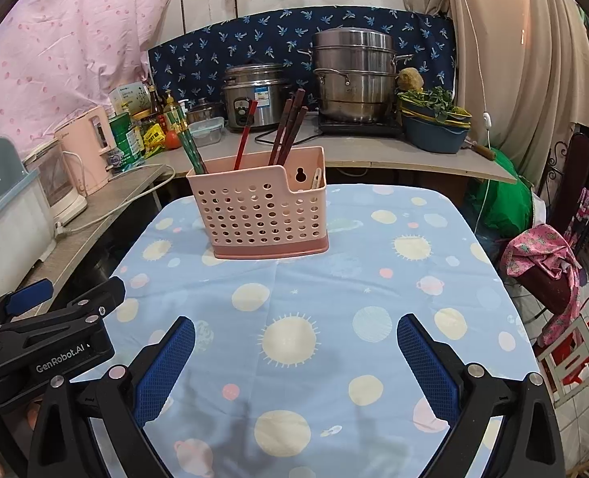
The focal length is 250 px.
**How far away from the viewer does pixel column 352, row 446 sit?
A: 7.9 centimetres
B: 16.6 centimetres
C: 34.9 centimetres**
B

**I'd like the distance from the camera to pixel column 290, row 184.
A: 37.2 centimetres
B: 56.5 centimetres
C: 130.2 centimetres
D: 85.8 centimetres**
A

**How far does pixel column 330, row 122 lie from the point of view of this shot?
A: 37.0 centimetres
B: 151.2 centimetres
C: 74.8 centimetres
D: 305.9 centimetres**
C

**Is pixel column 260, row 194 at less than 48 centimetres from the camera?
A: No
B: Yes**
B

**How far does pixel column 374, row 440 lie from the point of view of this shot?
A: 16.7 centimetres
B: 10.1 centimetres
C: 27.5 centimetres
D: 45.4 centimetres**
A

